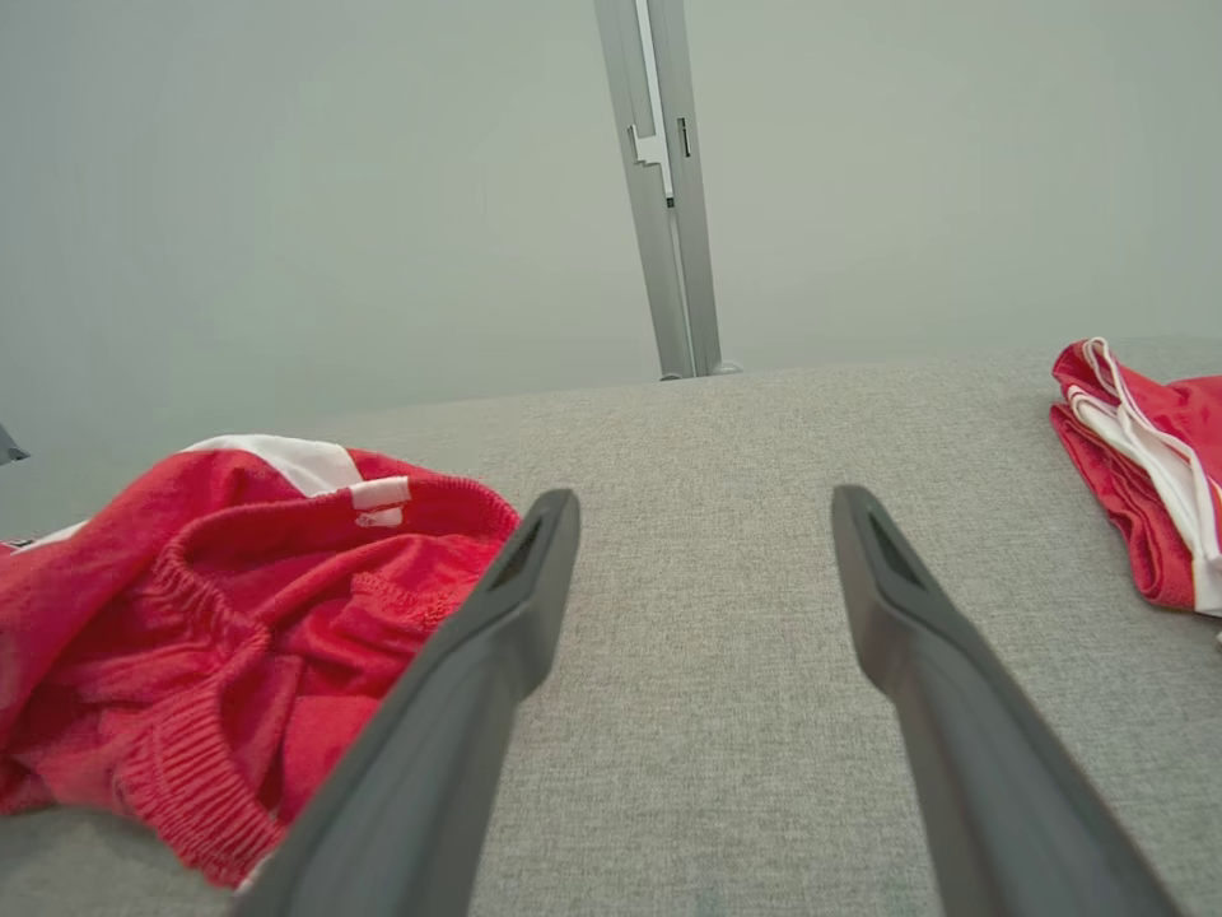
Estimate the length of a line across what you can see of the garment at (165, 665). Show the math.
Real size ≈ 12.5 cm
Endpoints: (135, 816), (211, 441)
Apparent size = √((211 - 135)² + (816 - 441)²) = 383 px
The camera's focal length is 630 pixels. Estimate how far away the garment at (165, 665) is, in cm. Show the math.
Distance = focal length × real size / apparent size = 630 × 12.5 / 383 = 20.6 cm
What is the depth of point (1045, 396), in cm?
35.5
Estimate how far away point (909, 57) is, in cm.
56.8
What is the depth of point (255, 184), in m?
0.68
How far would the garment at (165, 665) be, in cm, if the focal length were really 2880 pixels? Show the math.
Distance = focal length × real size / apparent size = 2880 × 12.5 / 383 = 94.0 cm
